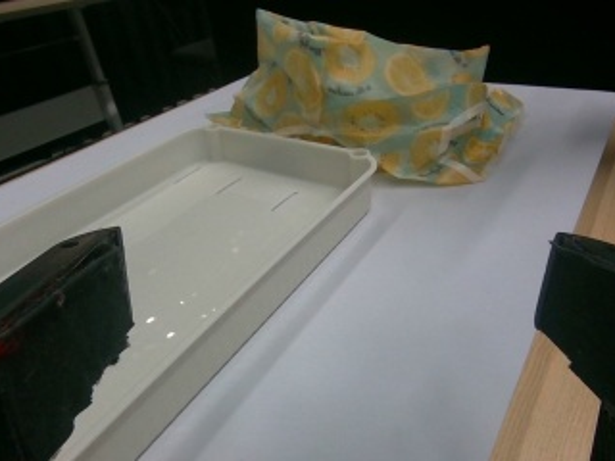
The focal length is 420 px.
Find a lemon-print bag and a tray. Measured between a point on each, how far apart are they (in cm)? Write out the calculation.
Lemon-print bag: at (346, 89), depth ≈ 32.8 cm
Tray: at (233, 206), depth ≈ 34.9 cm
Difference across the image ≈ 13.0 cm
Depth difference = 34.9 − 32.8 = 2.1 cm
Distance = √(difference across the image² + depth difference²) = √(13.0² + 2.1²) = 13.2 cm
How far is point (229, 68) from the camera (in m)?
1.241
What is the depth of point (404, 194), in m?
0.339
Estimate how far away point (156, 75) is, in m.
1.819
